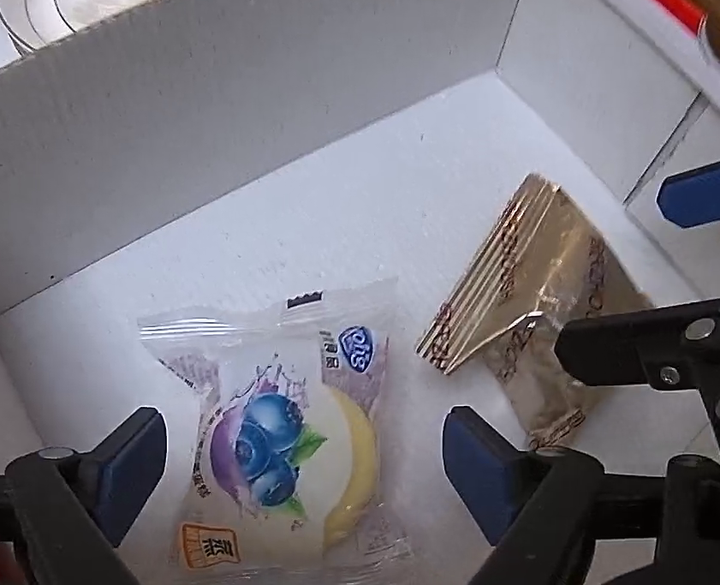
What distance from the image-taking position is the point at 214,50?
196mm

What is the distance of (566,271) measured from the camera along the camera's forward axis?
21.1cm

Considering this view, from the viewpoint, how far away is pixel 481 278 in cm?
21.9

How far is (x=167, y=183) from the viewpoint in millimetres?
233

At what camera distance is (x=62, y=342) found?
22.6 cm

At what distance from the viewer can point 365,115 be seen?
28.1cm

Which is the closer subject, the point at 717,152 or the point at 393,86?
the point at 717,152

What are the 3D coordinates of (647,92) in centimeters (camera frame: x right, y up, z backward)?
(12.2, 8.2, -24.1)

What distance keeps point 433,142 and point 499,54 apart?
66 millimetres

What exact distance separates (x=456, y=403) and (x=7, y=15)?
10.07 inches

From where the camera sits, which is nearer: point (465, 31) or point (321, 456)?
point (321, 456)

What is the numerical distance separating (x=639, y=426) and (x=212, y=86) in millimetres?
208

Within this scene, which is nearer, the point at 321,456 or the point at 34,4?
the point at 321,456

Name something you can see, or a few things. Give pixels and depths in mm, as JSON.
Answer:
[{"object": "blueberry bun packet", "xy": [282, 425], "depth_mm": 176}, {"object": "white box", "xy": [227, 125], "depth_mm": 230}]

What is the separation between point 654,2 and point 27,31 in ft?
0.873

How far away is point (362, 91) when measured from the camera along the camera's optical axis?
10.40 inches

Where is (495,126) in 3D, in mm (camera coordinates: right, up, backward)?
(67, 80, -301)

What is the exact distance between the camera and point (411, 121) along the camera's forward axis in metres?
0.294
